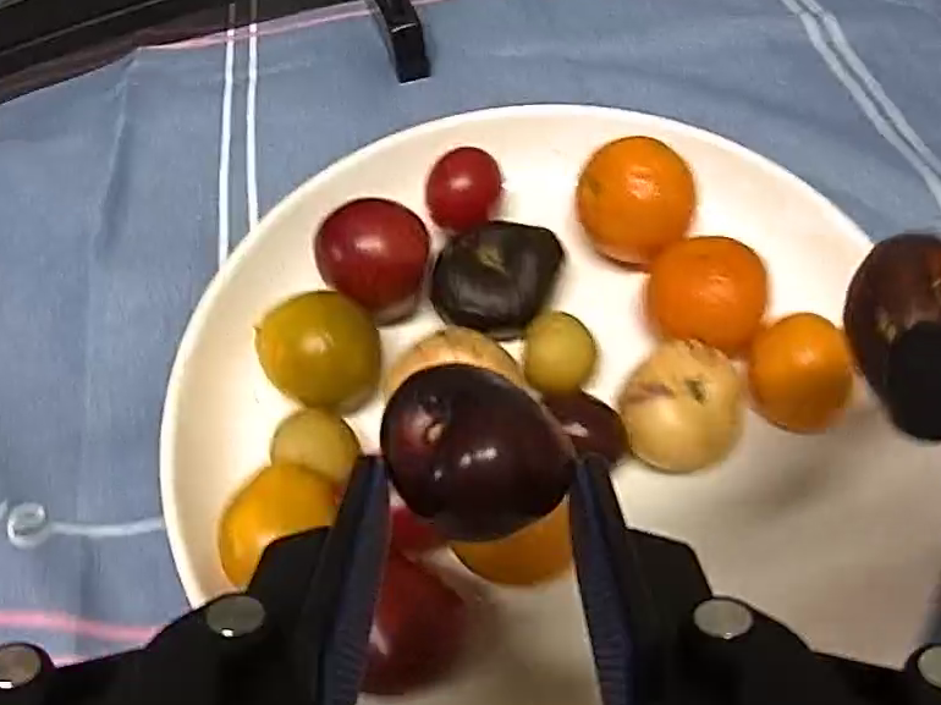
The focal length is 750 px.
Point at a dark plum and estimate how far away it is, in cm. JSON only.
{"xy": [475, 453], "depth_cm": 11.1}
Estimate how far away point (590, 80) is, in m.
0.35
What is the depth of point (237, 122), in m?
0.35
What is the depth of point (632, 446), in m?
0.22
